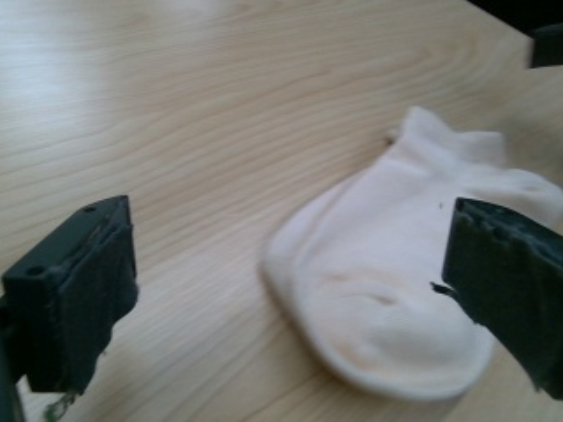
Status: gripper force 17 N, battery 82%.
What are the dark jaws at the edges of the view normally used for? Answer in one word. Grasping
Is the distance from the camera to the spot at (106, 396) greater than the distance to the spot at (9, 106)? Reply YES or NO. NO.
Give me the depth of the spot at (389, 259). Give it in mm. 165 millimetres.
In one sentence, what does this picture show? A pale, soft fabric item lies on a light wood-grain surface, with dark gripper jaws at the sides of the view.
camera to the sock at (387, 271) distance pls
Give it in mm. 161 millimetres.
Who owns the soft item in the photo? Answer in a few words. Can't tell from the photo.
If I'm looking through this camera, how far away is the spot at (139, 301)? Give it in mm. 122 millimetres.
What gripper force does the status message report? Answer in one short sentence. The gripper force is 17 N.
